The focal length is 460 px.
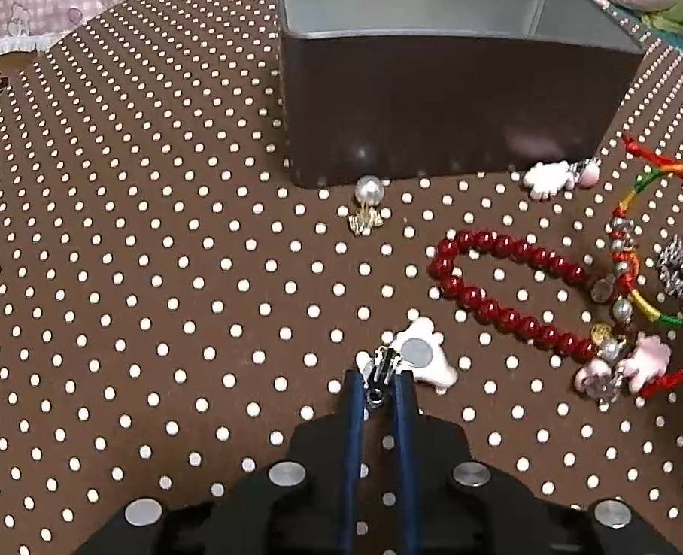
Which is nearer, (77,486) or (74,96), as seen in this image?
(77,486)

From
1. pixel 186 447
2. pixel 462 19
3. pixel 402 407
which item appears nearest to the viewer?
pixel 402 407

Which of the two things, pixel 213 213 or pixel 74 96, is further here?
pixel 74 96

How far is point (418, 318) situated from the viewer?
0.494 feet

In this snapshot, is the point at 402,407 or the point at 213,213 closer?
the point at 402,407

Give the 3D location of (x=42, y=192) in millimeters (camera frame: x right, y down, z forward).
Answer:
(-141, -38, 180)

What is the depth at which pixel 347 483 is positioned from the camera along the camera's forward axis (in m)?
0.08

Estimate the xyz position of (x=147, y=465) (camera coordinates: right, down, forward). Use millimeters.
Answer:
(-59, 57, 122)

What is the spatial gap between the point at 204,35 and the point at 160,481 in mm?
248

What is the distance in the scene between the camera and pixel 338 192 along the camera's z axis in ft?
0.59

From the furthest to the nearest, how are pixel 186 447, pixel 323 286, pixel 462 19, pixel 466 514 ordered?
1. pixel 462 19
2. pixel 323 286
3. pixel 186 447
4. pixel 466 514

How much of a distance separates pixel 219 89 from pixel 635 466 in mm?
245

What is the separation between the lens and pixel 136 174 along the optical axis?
18.5cm

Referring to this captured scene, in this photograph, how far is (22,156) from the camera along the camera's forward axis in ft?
0.63

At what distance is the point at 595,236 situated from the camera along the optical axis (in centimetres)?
17.2

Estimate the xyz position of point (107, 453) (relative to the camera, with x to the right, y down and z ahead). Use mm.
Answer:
(-74, 55, 123)

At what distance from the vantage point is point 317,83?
5.44 inches

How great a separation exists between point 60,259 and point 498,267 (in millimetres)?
171

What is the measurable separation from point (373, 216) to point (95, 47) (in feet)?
0.77

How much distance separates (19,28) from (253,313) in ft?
2.71

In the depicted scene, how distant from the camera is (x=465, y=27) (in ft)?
0.71

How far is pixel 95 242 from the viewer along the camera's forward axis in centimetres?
16.7
